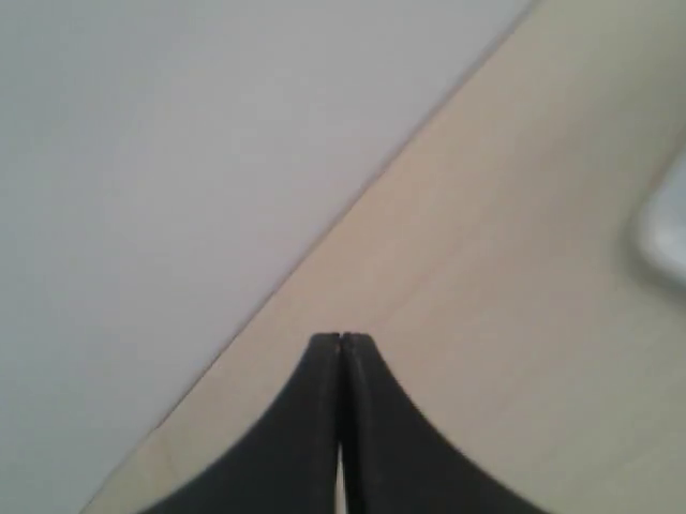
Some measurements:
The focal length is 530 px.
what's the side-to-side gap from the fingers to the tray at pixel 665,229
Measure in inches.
right: 8.2 inches
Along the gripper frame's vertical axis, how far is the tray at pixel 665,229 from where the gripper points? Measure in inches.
down: 1.8 inches
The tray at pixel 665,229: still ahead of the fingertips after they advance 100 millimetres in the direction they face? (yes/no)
yes
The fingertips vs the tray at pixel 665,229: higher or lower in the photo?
lower
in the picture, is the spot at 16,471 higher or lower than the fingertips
lower
